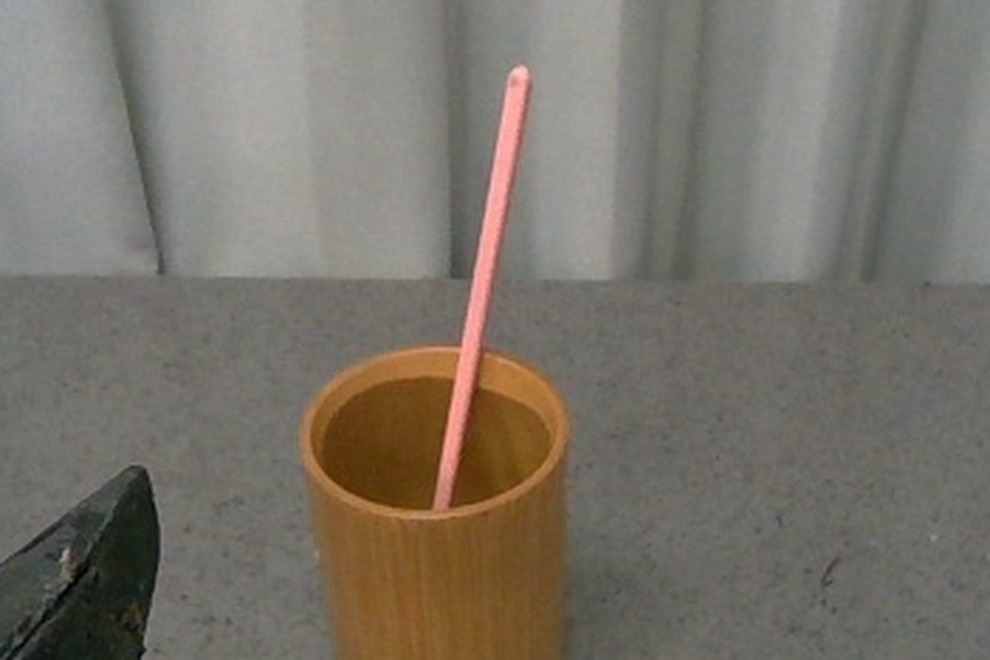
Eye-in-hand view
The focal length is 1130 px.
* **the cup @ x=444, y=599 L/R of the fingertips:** left
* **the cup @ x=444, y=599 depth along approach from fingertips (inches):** 6
